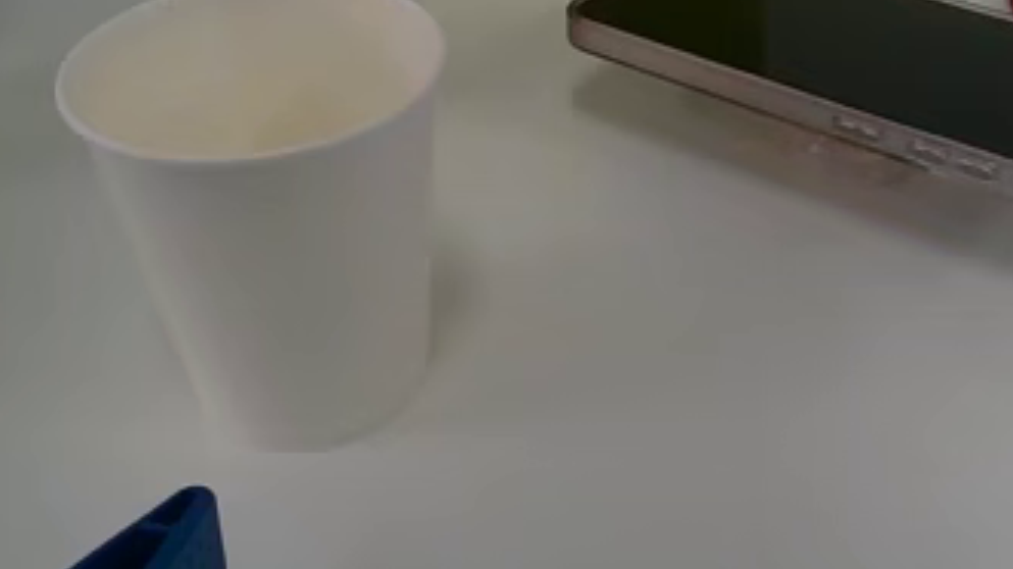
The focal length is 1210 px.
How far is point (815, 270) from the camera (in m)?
0.313
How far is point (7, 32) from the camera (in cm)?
40.4
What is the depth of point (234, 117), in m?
0.262
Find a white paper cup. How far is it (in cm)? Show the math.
Position in the image: (273, 182)
Opposite edges: (144, 270), (431, 131)
Size in the image = sqrt((431 - 144)^2 + (270 - 131)^2) = 319 px
Physical size: about 5.9 cm
Depth = focal length * physical size / size in the image = 1210 * 5.9 / 319 = 22.4 cm
